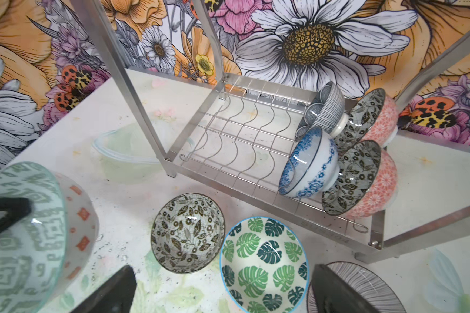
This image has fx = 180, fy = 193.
Q1. Looking at this image, which object is closer to the gripper's fingertips: the leaf bowl at (264, 266) or the blue floral bowl at (312, 162)?
A1. The blue floral bowl

Q2. If the fingertips moved straight toward the dark blue bowl at (326, 109) and could travel 20 cm, would they fall short of it?
A2. Yes

Q3. In the photo, is the black-and-white bowl at (188, 233) right or left of the dark blue bowl at (326, 109)?
A3. Left

Q4. To reach the black-and-white bowl at (188, 233), which vertical direction in the picture must the blue floral bowl at (312, 162) travel?
A4. Down

Q5. do the fingertips undershoot the black-and-white bowl at (188, 233) when the gripper goes 40 cm forward?
A5. No

